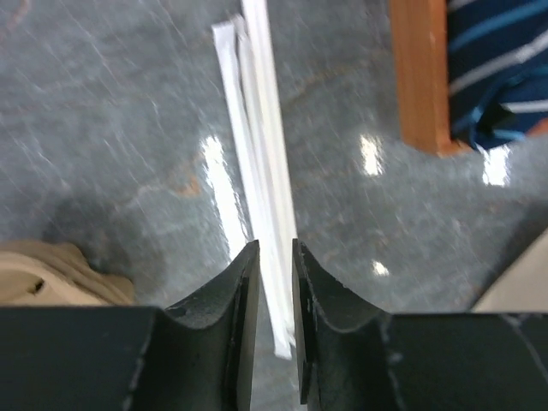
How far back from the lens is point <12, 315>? 3.4 centimetres
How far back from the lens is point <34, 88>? 19.6 centimetres
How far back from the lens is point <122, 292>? 21.7 centimetres
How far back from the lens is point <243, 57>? 19.5 centimetres
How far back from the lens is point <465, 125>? 15.3 centimetres
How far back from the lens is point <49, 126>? 20.4 centimetres
